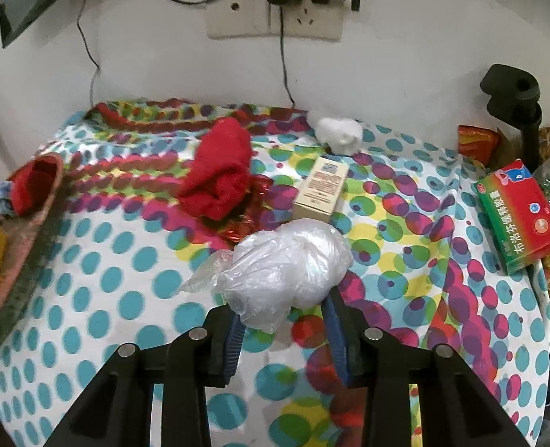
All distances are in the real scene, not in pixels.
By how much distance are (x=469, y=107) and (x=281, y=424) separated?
397mm

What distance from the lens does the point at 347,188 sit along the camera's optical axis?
22.5cm

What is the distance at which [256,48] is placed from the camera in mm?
257

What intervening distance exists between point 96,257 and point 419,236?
0.293 meters

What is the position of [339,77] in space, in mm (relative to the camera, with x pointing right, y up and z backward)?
(80, 187, -263)

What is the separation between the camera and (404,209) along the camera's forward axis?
0.207 m

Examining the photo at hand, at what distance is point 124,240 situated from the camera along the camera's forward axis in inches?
7.58

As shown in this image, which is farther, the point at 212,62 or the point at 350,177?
the point at 212,62

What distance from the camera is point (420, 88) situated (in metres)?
0.236

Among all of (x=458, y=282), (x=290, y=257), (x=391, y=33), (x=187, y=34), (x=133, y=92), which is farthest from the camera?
(x=133, y=92)

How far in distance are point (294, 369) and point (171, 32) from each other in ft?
1.372

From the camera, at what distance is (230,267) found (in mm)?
101

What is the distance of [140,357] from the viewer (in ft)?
0.209

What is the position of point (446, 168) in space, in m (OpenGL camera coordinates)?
(0.215, 0.070, -0.247)

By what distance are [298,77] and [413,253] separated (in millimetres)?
254

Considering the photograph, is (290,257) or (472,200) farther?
(472,200)

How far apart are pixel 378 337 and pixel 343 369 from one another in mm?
16

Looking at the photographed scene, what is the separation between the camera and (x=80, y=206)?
22.4 cm

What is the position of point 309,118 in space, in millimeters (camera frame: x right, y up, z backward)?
(39, 123, -267)

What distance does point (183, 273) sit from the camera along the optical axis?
0.173m

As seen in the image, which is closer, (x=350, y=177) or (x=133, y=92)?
(x=350, y=177)

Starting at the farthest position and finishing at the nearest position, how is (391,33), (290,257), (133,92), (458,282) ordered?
(133,92)
(391,33)
(458,282)
(290,257)

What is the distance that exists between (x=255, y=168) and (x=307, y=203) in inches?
3.64
